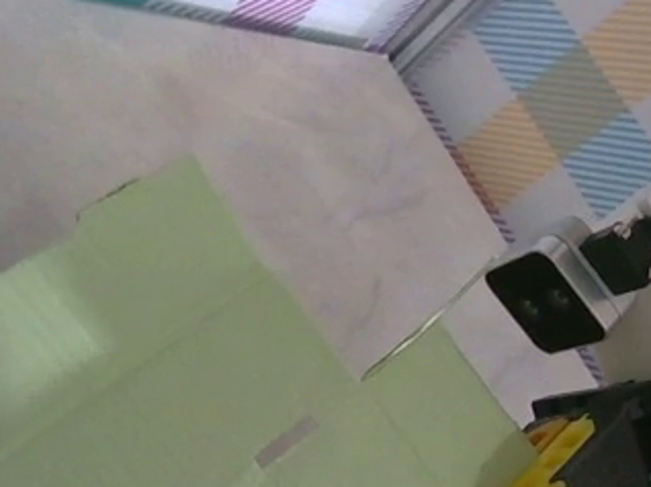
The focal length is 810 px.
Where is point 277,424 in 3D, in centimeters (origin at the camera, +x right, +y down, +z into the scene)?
(-1.3, 5.0, 22.0)

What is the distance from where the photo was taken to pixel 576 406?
28.7cm

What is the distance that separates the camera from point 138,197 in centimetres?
21.9

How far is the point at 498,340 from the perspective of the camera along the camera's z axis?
67.7cm

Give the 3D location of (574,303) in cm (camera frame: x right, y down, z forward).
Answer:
(8.6, 2.1, 27.0)

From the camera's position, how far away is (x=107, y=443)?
20.3 centimetres

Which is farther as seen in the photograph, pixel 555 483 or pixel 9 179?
pixel 9 179

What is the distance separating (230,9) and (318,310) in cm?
30.3

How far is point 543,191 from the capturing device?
2.747 feet

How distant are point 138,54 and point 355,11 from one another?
29.7cm

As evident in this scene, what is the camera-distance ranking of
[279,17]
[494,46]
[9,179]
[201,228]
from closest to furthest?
[201,228] → [9,179] → [279,17] → [494,46]

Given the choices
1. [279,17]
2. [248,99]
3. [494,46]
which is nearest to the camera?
[248,99]

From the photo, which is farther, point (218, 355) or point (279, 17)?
point (279, 17)

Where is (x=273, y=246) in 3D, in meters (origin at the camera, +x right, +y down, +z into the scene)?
(-0.033, 0.003, 0.552)

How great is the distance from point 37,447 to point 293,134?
0.48m

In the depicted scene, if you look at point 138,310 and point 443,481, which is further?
point 443,481

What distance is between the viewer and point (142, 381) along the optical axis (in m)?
0.21

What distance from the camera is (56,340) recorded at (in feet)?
0.67

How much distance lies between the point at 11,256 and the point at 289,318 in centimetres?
23.2

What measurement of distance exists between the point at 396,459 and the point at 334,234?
0.38m

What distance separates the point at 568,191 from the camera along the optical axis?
2.693 ft

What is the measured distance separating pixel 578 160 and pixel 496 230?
0.11 m

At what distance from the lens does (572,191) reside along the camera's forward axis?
0.82 m
